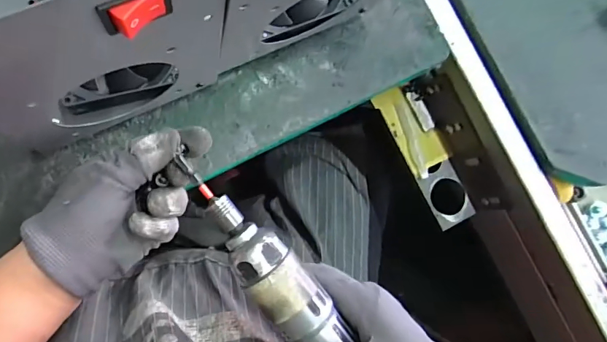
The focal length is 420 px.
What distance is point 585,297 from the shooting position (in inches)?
16.28

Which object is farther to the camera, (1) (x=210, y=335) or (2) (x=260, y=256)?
(1) (x=210, y=335)

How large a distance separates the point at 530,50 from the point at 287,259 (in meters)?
0.329

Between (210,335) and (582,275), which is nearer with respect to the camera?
(210,335)

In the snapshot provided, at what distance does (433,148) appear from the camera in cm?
47.2

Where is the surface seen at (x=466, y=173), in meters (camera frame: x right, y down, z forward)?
(0.168, 0.003, 0.469)

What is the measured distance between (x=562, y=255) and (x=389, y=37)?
25.0 cm

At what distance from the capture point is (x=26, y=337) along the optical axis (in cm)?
24.5

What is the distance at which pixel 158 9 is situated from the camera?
0.183 m

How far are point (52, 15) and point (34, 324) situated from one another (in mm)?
198

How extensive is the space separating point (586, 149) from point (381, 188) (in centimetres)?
22.1

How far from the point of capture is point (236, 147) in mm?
356

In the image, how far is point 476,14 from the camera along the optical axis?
0.457m

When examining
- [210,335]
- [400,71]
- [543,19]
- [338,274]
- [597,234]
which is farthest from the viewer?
[597,234]

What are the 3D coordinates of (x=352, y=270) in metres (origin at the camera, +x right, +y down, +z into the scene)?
(0.054, 0.118, 0.503)

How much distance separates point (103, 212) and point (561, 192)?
414mm

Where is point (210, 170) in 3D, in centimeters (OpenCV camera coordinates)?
(-8.1, 0.0, 35.0)

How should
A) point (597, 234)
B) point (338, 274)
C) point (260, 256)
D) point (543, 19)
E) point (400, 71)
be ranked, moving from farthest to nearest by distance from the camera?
point (597, 234) → point (543, 19) → point (400, 71) → point (338, 274) → point (260, 256)

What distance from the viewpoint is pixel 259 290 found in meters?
0.256

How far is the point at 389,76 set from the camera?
0.392 meters

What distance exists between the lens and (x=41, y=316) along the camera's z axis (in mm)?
248

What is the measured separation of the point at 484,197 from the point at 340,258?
0.167m

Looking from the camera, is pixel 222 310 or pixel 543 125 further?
pixel 543 125
